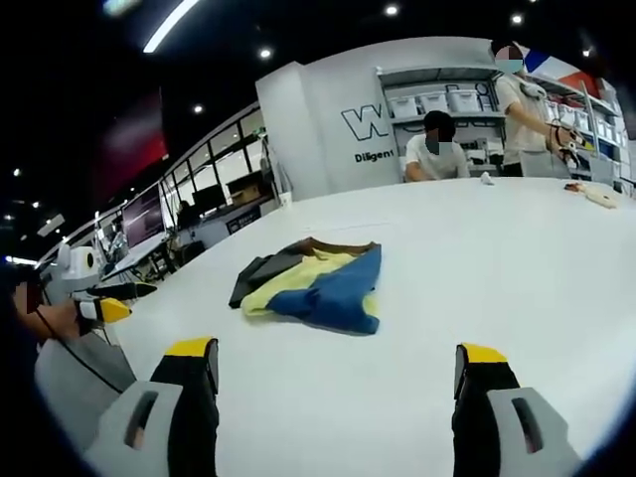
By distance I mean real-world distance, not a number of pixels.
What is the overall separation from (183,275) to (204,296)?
0.278 m

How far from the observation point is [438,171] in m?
1.207

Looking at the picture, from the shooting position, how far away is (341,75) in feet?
7.139

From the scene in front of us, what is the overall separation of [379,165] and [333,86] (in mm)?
1327

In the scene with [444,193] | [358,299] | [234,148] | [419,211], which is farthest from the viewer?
[234,148]

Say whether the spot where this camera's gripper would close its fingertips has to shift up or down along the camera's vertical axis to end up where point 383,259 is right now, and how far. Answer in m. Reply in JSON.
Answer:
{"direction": "up", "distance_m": 0.035}

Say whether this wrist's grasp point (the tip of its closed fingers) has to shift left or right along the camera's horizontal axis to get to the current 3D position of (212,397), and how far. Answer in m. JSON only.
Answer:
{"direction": "left", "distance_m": 0.065}

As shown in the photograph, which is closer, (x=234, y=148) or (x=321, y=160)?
(x=321, y=160)

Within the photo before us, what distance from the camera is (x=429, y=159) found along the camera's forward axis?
1190 millimetres

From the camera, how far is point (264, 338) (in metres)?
0.252

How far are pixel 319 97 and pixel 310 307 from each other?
3.080 meters

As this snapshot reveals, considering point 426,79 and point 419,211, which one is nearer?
point 419,211

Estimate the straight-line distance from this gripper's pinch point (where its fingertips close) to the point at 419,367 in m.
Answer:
0.098

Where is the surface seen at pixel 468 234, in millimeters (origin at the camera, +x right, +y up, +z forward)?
(287, 29, 365)

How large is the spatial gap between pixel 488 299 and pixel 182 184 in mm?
6249

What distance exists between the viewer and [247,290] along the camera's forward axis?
348mm

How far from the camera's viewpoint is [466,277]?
25.3cm

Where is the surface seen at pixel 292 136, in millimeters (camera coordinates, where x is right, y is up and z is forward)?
(-502, 1527, 2555)

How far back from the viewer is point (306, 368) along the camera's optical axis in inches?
7.66

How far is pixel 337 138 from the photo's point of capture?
8.633 feet

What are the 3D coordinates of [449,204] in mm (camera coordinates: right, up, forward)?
(373, 137, 567)

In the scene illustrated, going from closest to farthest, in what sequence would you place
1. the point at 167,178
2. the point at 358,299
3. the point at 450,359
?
1. the point at 450,359
2. the point at 358,299
3. the point at 167,178

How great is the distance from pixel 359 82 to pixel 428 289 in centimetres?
300.3

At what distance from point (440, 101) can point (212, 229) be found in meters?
2.941

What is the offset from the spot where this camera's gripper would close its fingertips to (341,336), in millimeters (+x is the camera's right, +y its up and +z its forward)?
(3, -47, 101)

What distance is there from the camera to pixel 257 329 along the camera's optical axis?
0.273 meters
